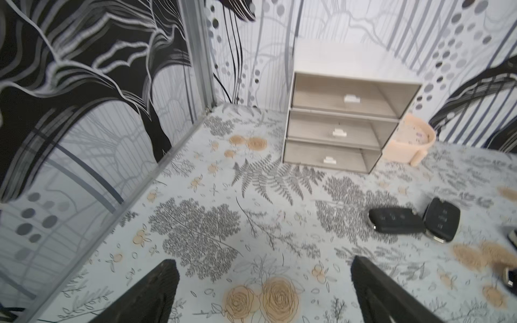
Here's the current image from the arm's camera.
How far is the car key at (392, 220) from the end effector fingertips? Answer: 22.8 cm.
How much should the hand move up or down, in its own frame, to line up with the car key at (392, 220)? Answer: Down: 8.5 cm.
